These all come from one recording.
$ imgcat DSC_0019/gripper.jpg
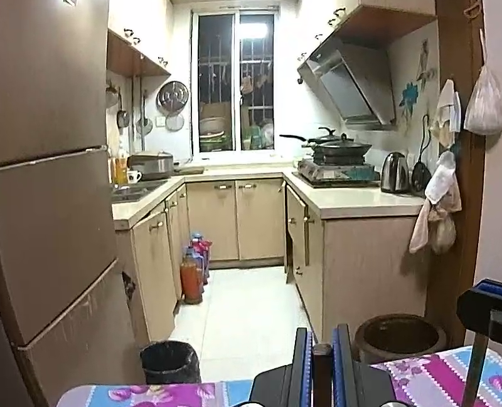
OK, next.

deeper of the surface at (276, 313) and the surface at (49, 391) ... The surface at (276, 313).
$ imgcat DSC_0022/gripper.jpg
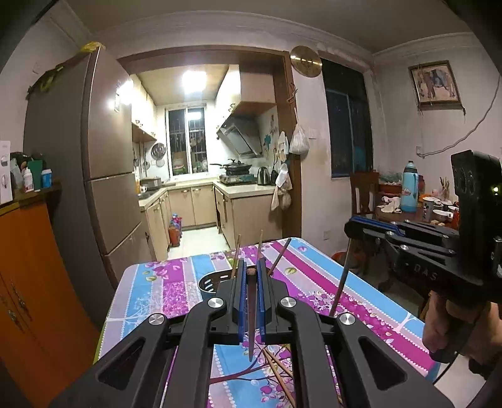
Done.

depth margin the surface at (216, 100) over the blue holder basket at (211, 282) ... 2.5 meters.
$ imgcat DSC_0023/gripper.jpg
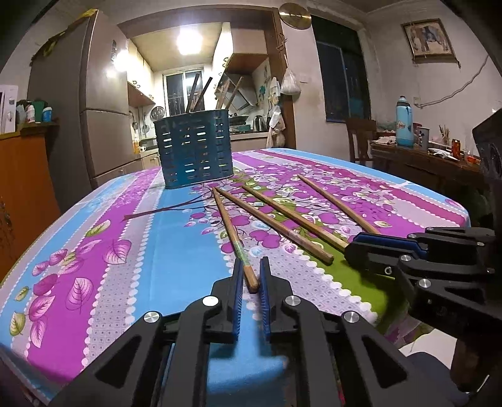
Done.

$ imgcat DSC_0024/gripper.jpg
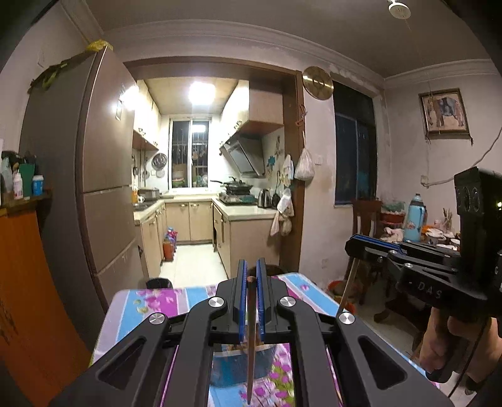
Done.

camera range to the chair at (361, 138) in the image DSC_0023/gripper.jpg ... 1.7 meters.
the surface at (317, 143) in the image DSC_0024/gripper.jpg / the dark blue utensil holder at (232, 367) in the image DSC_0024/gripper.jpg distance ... 1.7 meters.
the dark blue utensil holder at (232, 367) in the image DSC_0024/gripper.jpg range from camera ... 0.3 meters.
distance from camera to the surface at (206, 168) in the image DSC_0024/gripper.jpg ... 3.5 meters.
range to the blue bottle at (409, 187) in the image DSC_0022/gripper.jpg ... 1.0 meters.
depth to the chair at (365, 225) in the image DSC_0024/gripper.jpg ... 1.8 meters.
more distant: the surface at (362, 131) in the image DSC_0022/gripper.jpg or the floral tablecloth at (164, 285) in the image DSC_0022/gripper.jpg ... The surface at (362, 131) in the image DSC_0022/gripper.jpg.
